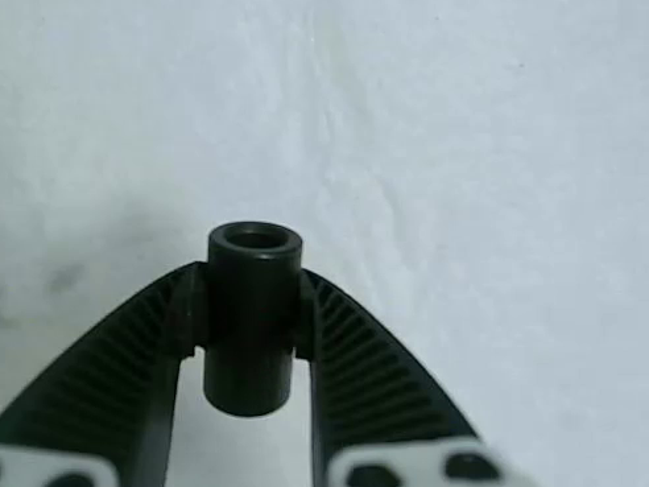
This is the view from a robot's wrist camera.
Input: Do you know how wide the black sleeve is?
1. 5.2 centimeters 2. 3.2 centimeters 3. 8.4 centimeters 4. 2.0 centimeters
Output: 4
Input: Measure longest side of the black sleeve.
1. 4.3 centimeters 2. 6.1 centimeters
Output: 1
Input: Need depth of the black sleeve from the camera.
1. 40.0 centimeters 2. 12.6 centimeters 3. 22.4 centimeters 4. 71.4 centimeters
Output: 2
